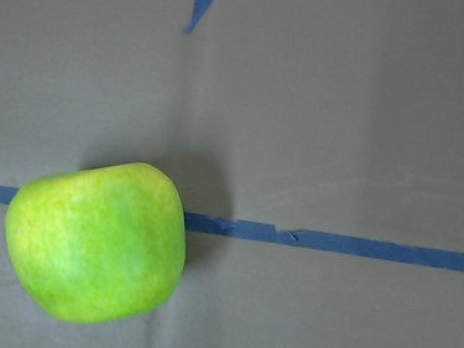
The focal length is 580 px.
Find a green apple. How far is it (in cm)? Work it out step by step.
Pixel: (95, 235)
Edges: (10, 257), (184, 232)
Size in pixels = √((184 − 10)² + (257 − 232)²) = 176 px
Real size ≈ 8.0 cm
Depth = focal length × real size ÷ size in pixels = 580 × 8.0 ÷ 176 = 26.4 cm
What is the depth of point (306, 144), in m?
0.31
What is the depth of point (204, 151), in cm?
31.0
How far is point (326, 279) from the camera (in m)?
0.31
